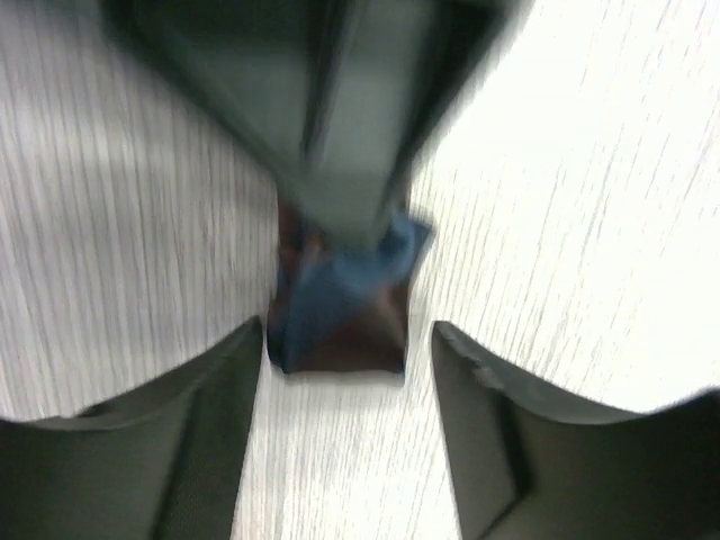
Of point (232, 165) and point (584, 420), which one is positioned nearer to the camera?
point (584, 420)

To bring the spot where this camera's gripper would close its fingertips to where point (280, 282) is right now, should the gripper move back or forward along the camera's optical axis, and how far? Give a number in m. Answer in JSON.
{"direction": "back", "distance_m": 0.019}

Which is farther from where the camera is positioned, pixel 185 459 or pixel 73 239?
pixel 73 239

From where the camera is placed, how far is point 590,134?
142mm

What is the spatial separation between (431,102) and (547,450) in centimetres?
6.2

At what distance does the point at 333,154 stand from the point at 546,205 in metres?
0.09

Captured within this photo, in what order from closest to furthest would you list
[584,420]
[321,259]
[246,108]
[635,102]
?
1. [584,420]
2. [246,108]
3. [321,259]
4. [635,102]

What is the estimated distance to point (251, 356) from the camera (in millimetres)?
124

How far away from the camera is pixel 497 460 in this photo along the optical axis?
0.271 feet

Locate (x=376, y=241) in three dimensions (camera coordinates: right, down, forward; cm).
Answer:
(0.4, -0.8, 11.5)

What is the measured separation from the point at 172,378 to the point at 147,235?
59 millimetres

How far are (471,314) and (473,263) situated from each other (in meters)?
0.02

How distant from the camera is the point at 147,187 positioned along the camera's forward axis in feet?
0.42

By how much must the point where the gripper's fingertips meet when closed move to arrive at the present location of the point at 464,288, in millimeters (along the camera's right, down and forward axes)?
(40, -12, 10)

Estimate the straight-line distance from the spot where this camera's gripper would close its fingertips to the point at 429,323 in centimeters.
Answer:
3.2

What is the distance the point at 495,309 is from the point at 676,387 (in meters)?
0.11

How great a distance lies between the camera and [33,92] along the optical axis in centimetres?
11.4

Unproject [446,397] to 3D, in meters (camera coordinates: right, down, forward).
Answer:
(0.024, 0.035, 0.122)

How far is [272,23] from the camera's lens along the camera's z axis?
0.07 m

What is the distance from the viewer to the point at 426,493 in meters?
0.20

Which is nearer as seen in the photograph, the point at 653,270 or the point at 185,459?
the point at 185,459

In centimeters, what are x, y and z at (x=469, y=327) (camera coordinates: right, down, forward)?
(4.1, 2.1, 16.7)

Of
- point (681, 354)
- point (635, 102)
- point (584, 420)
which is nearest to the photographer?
point (584, 420)

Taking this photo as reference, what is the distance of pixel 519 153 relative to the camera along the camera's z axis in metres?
0.14

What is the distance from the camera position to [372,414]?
0.18 metres

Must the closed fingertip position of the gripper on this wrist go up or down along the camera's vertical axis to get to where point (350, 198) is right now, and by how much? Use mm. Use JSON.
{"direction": "up", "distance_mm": 35}
